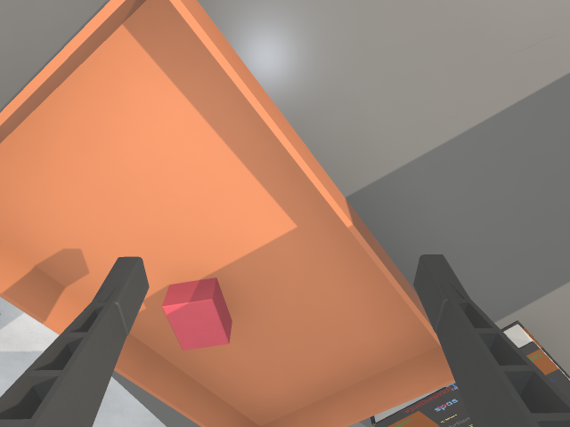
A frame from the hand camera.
Estimate the real-world distance between pixel (37, 187) and pixel (139, 315).
Around 10 centimeters
Along the camera's viewing axis, how much farther is pixel (37, 187) than pixel (543, 401)?
Around 9 centimeters
Is the block at (198, 314) less than 40 centimeters away from where the picture was taken?
Yes
Which of pixel (483, 192) and pixel (272, 392) is at the greater distance from the camera?
Pixel (272, 392)
